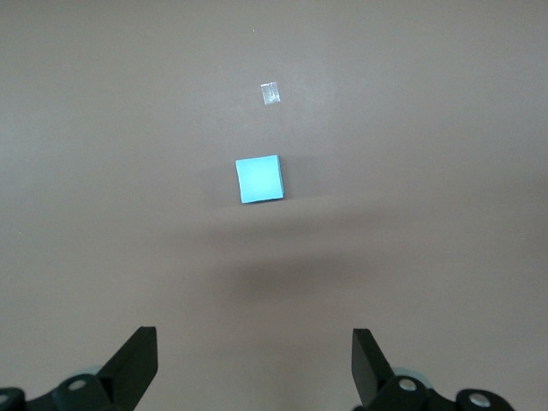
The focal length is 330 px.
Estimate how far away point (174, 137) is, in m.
0.52
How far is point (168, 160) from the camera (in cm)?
52.4
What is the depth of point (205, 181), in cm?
52.8
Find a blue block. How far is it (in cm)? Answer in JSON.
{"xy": [259, 175], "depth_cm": 46.3}
